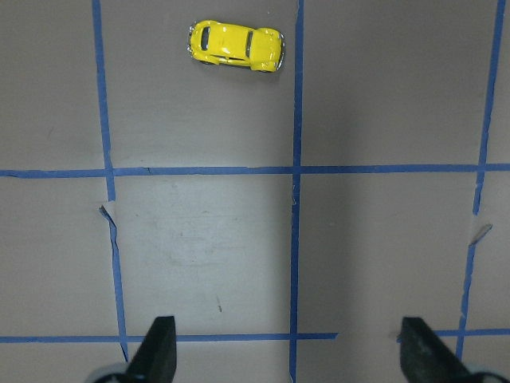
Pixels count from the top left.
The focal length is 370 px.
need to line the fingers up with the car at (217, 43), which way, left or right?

left

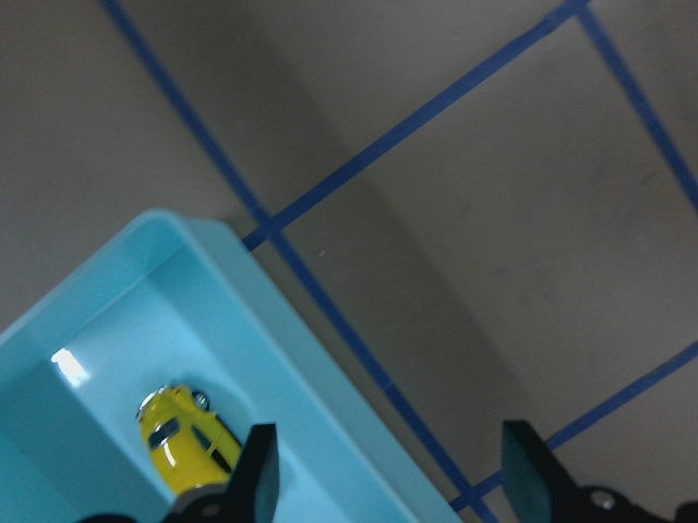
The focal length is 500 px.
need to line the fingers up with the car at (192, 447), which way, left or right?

left

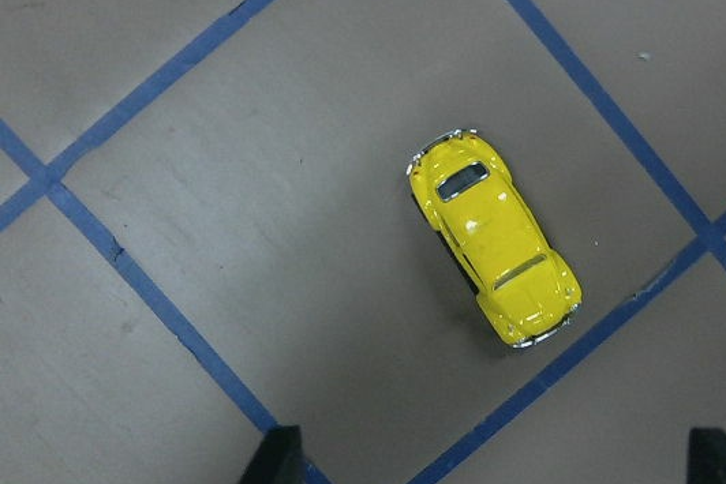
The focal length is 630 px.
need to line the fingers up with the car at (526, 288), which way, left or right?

right

